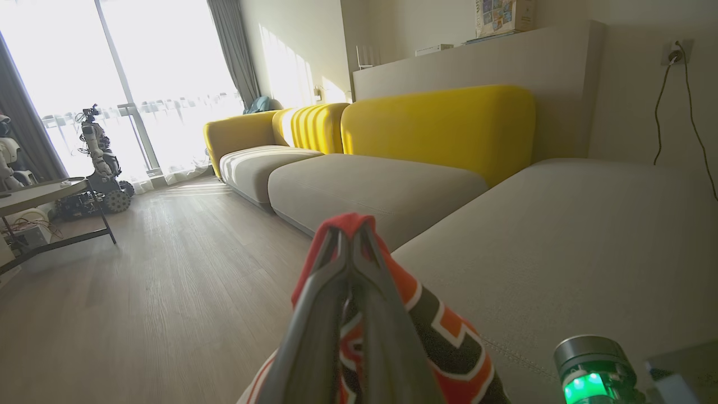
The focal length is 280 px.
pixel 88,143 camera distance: 2.45 metres
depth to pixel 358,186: 1.12 metres
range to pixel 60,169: 2.69 metres
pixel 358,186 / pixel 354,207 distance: 0.14 metres
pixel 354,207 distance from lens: 1.02 metres
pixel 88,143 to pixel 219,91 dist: 1.62 metres
